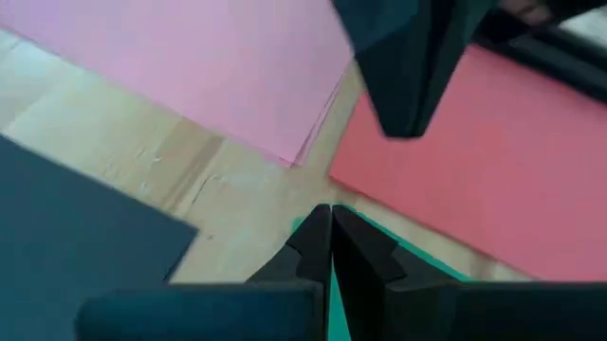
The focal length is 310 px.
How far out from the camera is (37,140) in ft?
0.663

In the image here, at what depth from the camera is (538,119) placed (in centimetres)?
31.4

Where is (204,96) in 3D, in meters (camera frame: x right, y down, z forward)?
(-0.077, -0.059, 0.244)

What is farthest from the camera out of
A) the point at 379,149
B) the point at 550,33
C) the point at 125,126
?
the point at 550,33

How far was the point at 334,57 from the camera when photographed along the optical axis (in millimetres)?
292

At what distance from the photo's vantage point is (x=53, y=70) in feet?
0.744

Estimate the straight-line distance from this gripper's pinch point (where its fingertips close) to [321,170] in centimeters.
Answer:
12.9

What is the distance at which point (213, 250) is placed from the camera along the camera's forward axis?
19.5 centimetres

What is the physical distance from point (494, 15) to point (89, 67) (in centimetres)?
27.7

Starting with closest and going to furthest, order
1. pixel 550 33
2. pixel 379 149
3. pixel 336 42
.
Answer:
1. pixel 379 149
2. pixel 336 42
3. pixel 550 33

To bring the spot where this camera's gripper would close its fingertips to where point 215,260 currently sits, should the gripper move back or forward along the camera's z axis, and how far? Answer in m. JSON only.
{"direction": "forward", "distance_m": 0.084}

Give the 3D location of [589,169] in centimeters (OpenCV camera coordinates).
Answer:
(27.9, -0.2, 29.7)

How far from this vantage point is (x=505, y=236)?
0.801 ft

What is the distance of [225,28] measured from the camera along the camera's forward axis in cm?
28.0

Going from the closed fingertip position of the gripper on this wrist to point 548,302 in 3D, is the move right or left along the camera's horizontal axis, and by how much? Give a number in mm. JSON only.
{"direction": "right", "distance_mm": 18}

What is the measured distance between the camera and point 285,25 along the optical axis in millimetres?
298

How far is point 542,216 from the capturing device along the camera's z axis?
260 mm

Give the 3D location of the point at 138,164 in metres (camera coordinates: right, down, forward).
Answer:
(-0.111, -0.005, 0.209)

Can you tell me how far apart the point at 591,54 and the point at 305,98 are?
350 mm

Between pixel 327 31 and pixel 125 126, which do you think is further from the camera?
pixel 327 31

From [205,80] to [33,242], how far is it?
15.7 centimetres

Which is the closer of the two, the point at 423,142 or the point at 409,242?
the point at 409,242

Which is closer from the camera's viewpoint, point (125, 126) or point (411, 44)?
point (411, 44)

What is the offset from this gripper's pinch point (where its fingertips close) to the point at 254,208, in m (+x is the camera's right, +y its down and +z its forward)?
(-0.043, 0.007, 0.103)

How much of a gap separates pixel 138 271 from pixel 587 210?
36.4 centimetres

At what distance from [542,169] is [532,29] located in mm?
174

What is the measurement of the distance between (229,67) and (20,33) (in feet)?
0.514
